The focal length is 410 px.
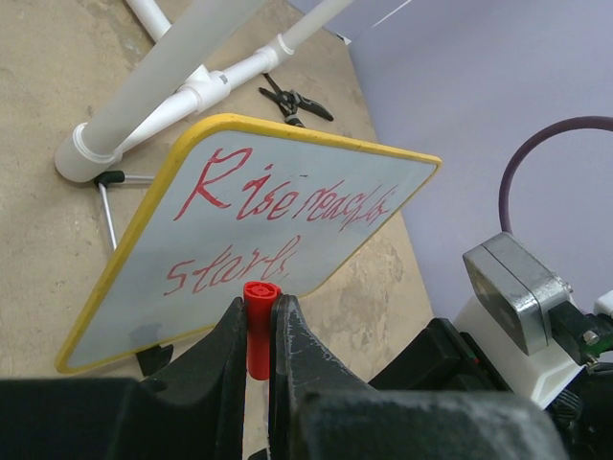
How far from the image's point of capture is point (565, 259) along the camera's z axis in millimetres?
720

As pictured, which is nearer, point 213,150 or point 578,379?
point 213,150

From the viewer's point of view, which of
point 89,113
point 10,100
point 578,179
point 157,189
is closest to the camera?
point 157,189

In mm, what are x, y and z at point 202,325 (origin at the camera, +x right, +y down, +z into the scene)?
(-88, 81, 344)

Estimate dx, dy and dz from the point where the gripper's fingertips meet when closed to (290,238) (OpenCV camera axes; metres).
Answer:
(0.002, -0.019, 0.161)

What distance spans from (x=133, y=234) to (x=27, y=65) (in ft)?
0.806

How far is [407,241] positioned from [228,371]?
773 mm

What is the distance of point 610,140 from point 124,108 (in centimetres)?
75.2

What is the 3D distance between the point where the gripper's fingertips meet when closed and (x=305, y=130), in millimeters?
99

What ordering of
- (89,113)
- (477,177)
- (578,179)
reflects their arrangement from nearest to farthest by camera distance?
(89,113)
(578,179)
(477,177)

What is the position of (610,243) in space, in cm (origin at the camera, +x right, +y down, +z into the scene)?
(49.5, 2.3, 68.5)

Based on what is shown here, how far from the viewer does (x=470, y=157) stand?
0.820 m

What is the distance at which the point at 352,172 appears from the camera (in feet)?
0.926

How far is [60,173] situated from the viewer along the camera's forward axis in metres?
0.317

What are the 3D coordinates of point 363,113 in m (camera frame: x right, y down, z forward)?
(0.118, -0.244, 0.869)

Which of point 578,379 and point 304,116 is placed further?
point 304,116

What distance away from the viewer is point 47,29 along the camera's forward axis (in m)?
0.349

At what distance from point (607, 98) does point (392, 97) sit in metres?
0.393

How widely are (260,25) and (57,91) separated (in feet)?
1.300

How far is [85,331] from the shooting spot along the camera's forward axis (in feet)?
0.747

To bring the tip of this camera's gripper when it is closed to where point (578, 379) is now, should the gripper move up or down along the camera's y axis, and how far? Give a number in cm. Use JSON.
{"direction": "down", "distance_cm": 5.7}

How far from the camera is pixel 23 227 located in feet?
0.929

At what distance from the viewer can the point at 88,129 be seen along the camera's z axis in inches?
11.05

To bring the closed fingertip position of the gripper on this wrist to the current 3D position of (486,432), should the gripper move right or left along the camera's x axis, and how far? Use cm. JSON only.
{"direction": "right", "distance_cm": 2.8}

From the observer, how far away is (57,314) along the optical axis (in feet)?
0.927

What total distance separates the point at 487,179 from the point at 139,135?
66.2cm
